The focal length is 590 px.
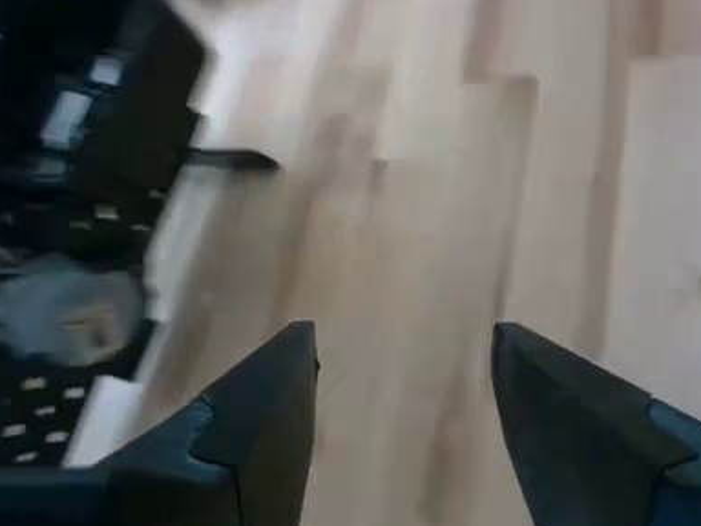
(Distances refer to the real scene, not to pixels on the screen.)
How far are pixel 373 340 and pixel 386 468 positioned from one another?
0.197 feet

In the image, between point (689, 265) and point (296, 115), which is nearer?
point (689, 265)

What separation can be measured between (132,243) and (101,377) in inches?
4.28

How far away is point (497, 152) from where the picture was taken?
0.962 ft

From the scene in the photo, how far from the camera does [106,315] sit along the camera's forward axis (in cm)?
26.9

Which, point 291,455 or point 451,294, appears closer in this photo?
point 291,455

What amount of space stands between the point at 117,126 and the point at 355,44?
203 millimetres

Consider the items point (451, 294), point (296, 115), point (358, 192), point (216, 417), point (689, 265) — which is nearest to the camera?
point (216, 417)

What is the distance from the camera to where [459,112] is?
31.4 cm

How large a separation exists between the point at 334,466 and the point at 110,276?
135 mm

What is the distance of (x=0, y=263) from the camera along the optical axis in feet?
0.89

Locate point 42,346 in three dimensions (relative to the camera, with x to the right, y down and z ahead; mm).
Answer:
(-132, 36, 253)

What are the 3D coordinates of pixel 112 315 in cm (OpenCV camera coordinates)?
(-10.9, 2.4, 27.1)

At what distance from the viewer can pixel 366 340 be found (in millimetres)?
295

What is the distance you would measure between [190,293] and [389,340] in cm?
14.7

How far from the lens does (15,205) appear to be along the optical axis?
0.915 feet

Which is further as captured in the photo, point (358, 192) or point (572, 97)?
point (358, 192)

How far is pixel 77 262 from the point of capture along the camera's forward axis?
0.26 meters

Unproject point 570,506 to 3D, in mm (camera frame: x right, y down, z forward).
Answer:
(28, 32, 77)

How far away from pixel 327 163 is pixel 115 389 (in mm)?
195

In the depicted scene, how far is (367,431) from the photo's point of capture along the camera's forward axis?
0.28 m

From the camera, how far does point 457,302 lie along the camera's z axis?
0.28 metres

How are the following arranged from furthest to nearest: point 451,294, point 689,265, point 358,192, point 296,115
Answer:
point 296,115, point 358,192, point 451,294, point 689,265
